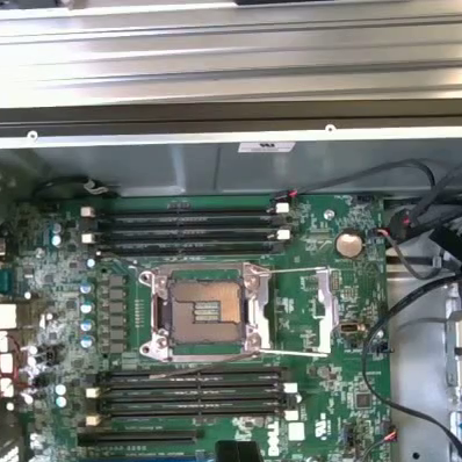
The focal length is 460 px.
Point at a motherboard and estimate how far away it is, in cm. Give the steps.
Location: (187, 324)
Opposite edges: (20, 369), (362, 336)
Apparent size = √((362 - 20)² + (369 - 336)²) = 344 px
Physical size ≈ 26.7 cm
Distance = focal length · physical size / apparent size = 460 · 26.7 / 344 = 35.7 cm
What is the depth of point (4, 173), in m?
0.28
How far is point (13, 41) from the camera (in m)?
0.38
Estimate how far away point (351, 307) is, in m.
0.36
